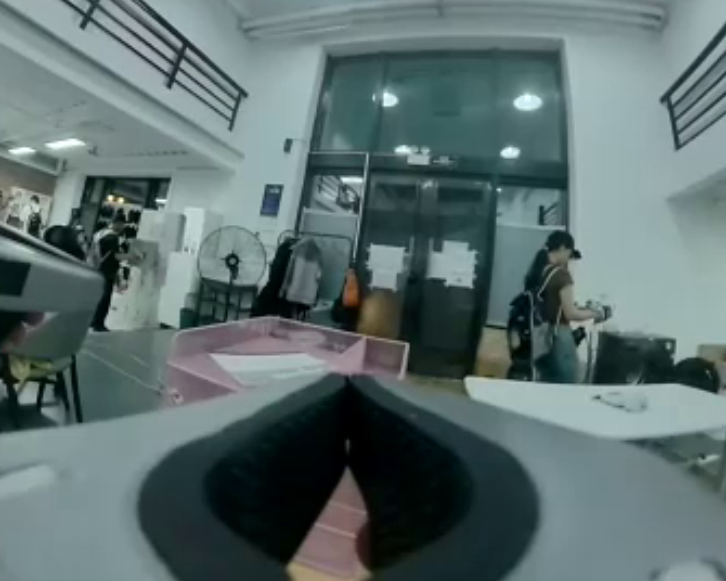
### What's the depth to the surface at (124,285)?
4409 mm

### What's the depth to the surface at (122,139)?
3491 mm

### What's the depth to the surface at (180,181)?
4545 mm

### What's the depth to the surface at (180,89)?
3175 mm

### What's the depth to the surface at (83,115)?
2734 mm

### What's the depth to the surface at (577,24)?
2964 mm

